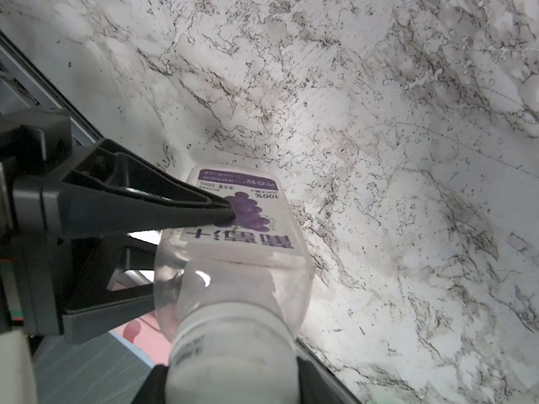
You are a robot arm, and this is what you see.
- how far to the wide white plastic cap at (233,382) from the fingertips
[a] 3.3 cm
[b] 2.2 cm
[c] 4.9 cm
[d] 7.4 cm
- b
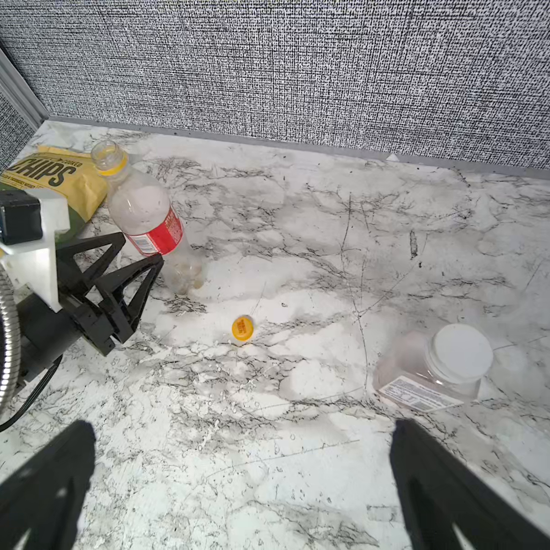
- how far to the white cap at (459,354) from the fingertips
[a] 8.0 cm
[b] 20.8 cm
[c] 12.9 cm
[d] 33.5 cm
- b
